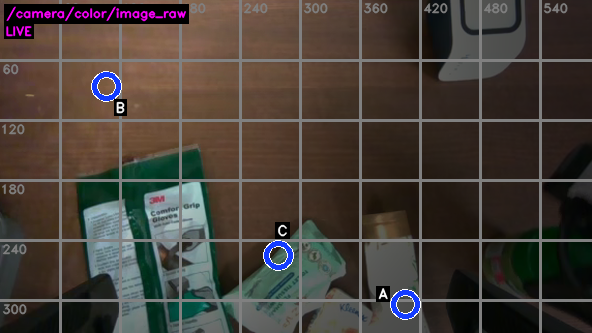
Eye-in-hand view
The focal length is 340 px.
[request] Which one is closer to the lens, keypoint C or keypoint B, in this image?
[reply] keypoint C
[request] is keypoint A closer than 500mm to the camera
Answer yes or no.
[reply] yes
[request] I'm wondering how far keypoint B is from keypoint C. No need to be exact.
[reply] 287mm
